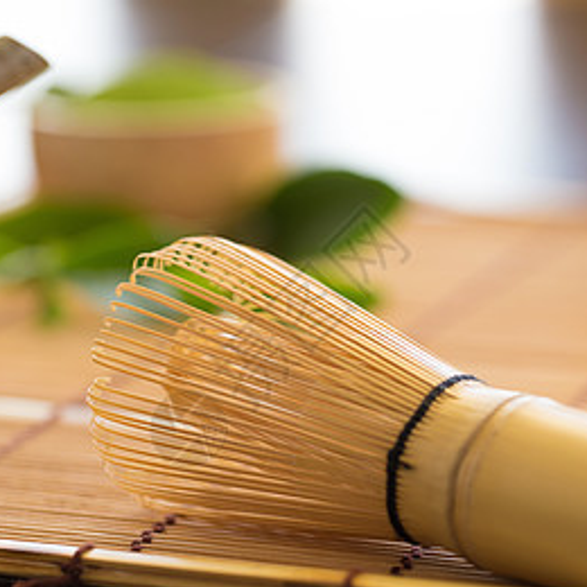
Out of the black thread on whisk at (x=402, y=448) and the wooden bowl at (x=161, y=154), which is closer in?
the black thread on whisk

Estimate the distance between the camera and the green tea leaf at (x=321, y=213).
26.0 inches

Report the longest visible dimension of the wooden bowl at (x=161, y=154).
2.6 inches

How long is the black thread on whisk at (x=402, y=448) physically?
1.1 inches

